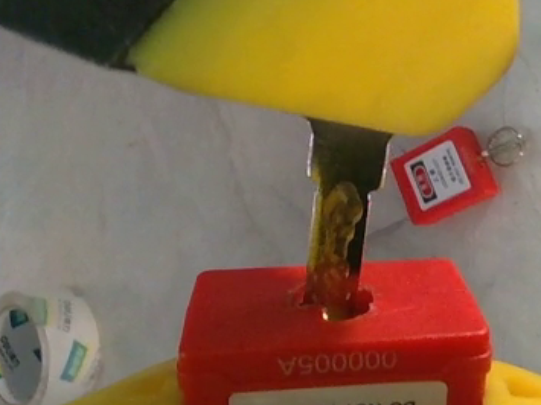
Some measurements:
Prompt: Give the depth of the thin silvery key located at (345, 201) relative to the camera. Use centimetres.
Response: 7.3 centimetres.

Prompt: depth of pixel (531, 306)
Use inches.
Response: 11.5 inches.

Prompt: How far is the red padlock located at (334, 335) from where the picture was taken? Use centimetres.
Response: 7.1 centimetres.

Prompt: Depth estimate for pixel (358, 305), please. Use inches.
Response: 3.0 inches.

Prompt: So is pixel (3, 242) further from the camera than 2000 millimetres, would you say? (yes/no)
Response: No.

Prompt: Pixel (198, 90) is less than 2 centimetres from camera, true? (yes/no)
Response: No.

